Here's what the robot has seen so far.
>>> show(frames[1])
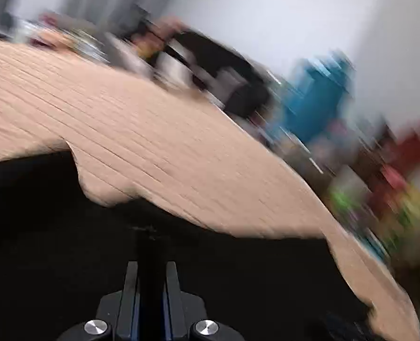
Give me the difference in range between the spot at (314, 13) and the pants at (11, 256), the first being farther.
224 centimetres

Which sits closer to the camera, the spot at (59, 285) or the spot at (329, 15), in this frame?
the spot at (59, 285)

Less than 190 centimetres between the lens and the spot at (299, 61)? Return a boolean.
false

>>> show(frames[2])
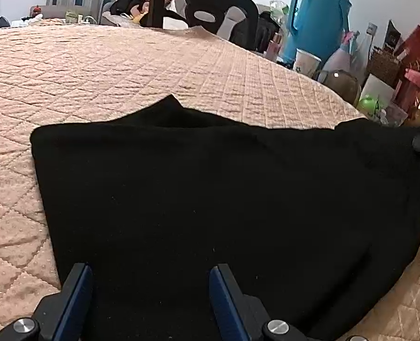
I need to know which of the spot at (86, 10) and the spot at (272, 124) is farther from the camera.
the spot at (86, 10)

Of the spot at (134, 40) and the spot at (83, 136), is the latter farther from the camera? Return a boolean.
false

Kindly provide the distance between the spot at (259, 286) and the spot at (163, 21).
80 centimetres

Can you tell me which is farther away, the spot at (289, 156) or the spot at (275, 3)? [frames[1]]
the spot at (275, 3)

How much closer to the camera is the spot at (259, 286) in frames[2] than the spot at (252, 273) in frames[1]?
14 centimetres

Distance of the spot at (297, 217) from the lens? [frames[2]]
20 centimetres

